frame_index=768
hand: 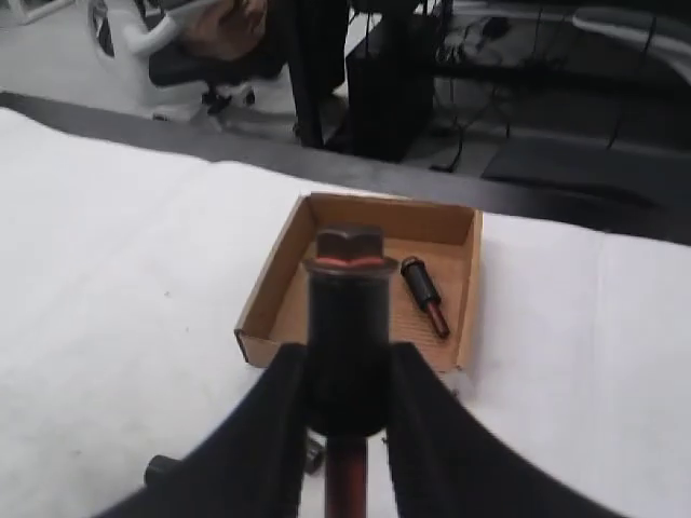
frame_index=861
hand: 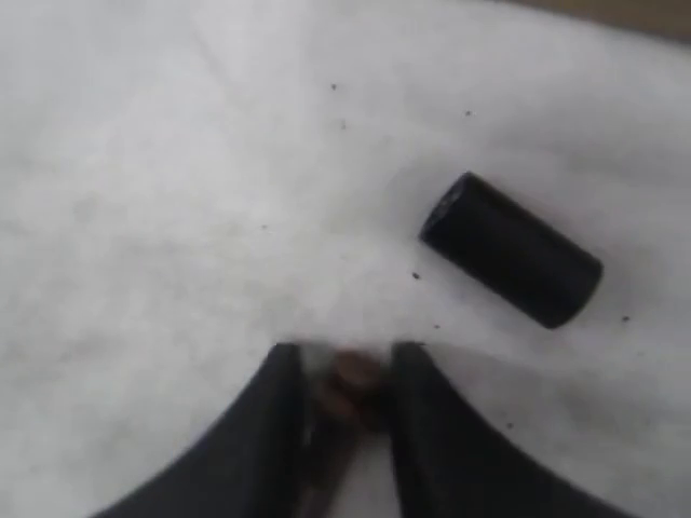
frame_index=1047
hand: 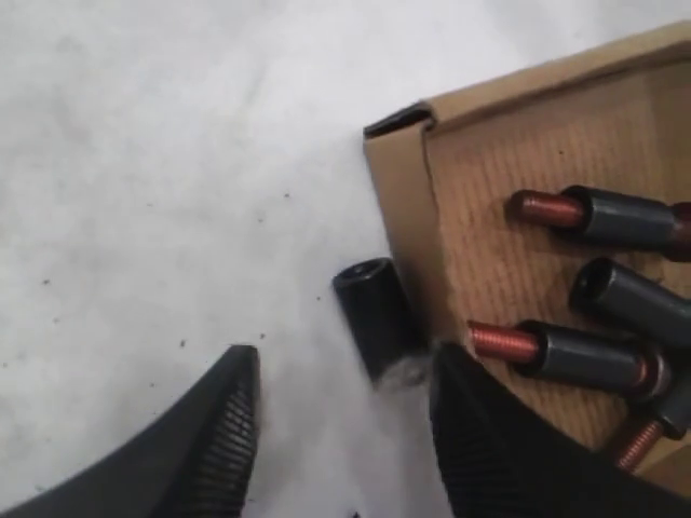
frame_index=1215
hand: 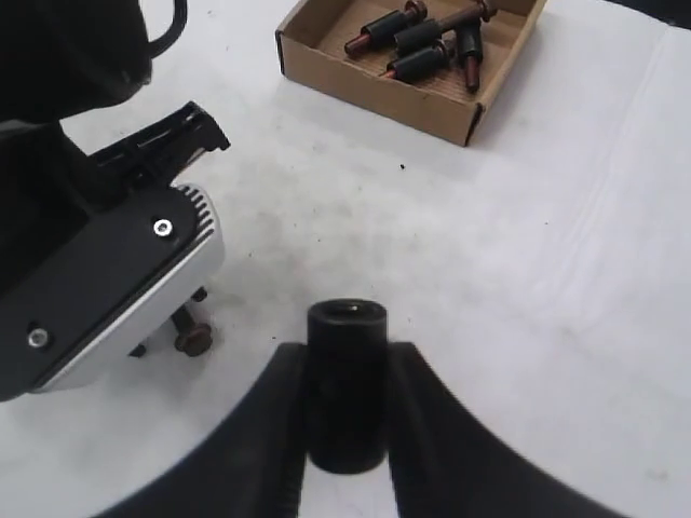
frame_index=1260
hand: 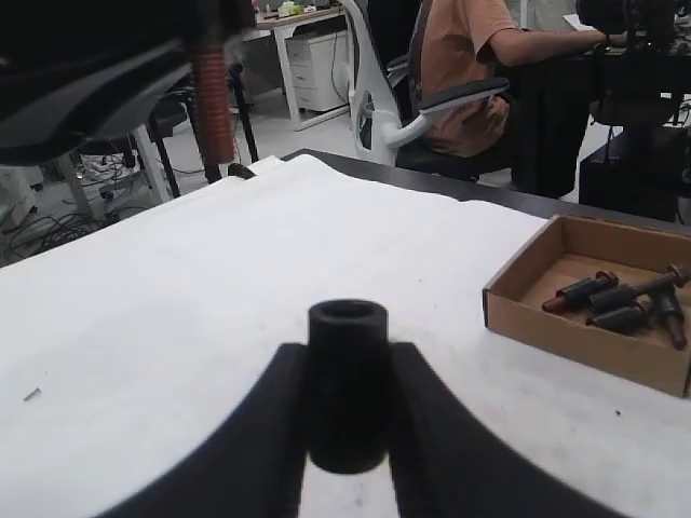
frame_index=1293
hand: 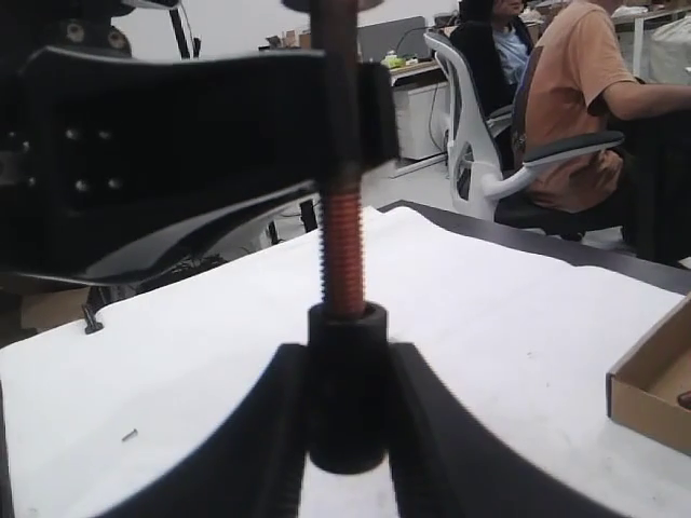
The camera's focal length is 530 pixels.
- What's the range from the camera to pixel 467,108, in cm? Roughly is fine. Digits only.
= 147
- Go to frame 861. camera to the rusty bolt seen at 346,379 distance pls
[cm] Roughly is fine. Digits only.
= 11
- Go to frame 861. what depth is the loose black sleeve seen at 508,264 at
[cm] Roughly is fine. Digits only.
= 11
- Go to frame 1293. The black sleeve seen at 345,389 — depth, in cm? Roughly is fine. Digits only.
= 11
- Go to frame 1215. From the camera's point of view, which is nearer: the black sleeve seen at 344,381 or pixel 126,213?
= black sleeve seen at 344,381
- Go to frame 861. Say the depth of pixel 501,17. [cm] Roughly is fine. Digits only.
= 12
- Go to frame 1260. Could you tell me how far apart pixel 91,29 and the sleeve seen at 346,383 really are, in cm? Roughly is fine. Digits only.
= 11
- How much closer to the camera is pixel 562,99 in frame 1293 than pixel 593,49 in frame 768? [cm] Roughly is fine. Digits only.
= 53
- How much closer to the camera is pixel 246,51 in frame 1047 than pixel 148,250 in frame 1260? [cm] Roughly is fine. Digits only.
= 52
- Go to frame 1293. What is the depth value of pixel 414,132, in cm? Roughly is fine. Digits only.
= 334
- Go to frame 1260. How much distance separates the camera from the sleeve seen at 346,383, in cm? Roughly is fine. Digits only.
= 11
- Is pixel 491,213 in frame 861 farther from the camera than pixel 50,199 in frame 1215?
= no
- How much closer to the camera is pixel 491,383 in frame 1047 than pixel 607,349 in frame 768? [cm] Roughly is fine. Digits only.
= 28
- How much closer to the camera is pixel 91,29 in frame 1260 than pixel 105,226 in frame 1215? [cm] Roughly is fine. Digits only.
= 3
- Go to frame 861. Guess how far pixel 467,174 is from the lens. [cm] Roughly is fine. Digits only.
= 11
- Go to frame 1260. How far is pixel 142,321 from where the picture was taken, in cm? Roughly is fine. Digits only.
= 53
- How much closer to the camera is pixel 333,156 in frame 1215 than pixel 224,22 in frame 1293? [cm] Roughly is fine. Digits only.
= 262
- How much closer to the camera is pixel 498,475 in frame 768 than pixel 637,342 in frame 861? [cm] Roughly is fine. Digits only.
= 6
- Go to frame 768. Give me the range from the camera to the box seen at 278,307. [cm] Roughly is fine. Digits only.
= 41
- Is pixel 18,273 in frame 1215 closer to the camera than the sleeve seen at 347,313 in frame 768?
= no
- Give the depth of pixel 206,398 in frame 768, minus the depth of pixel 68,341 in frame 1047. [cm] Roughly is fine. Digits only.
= 22
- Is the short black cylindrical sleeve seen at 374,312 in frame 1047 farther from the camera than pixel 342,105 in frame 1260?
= no
